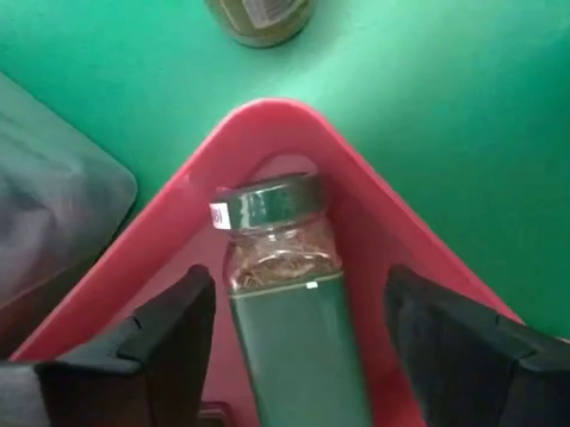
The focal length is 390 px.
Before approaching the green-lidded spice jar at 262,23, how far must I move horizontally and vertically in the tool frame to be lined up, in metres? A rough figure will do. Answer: left by 0.01 metres, up by 0.07 metres
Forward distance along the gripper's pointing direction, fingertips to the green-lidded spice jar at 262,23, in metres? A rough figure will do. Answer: 0.06 metres
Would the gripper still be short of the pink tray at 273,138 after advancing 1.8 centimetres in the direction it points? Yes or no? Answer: yes
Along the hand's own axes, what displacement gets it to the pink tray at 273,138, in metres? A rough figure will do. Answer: left by 0.01 metres, up by 0.04 metres, forward by 0.04 metres
